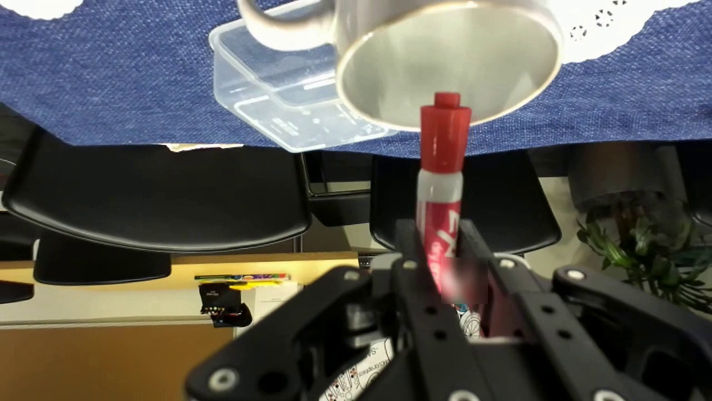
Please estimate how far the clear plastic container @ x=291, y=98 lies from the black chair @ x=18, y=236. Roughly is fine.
2.66 m
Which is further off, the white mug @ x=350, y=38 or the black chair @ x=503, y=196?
The black chair
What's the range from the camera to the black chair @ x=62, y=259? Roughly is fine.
1.40 m
